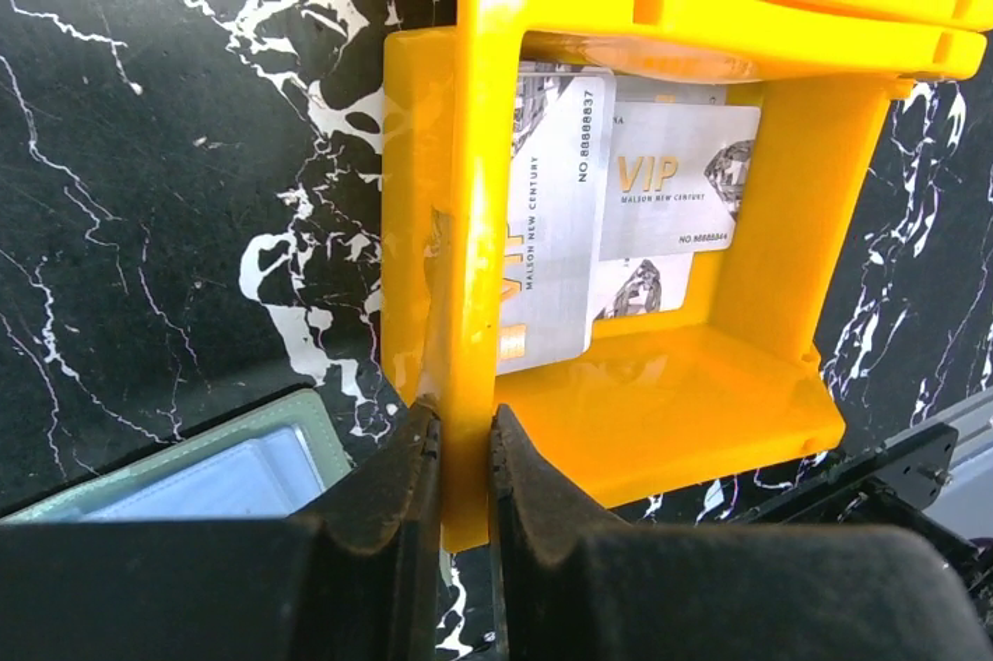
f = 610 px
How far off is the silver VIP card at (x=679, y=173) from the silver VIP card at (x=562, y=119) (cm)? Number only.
7.2
